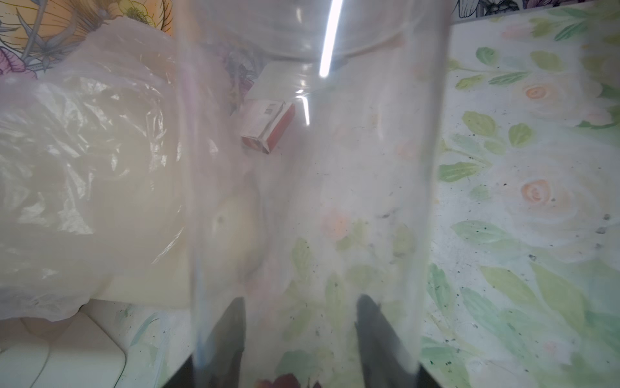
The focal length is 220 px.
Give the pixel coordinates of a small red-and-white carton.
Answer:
[268,125]

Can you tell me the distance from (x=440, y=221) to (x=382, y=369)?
0.24 metres

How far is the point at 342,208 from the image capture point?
1.025 feet

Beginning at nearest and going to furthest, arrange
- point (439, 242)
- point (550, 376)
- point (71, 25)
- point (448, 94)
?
point (550, 376) < point (439, 242) < point (448, 94) < point (71, 25)

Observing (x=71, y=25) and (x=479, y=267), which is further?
(x=71, y=25)

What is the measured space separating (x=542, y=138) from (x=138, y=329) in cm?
61.6

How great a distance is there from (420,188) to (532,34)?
32.1cm

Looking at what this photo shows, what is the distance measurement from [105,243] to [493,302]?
1.051ft

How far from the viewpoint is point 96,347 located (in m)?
0.30

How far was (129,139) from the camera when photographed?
128mm

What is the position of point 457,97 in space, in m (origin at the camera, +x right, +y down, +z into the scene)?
(0.243, -0.132, 0.342)

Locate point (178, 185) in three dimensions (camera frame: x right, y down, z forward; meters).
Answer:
(-0.091, -0.002, 0.158)

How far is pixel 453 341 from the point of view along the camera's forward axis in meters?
0.20

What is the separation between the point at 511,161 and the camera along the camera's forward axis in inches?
10.36

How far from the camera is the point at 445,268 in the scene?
0.23 m

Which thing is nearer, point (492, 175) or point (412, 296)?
point (412, 296)

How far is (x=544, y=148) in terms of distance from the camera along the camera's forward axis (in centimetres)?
25.7

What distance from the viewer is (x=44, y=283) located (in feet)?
0.47
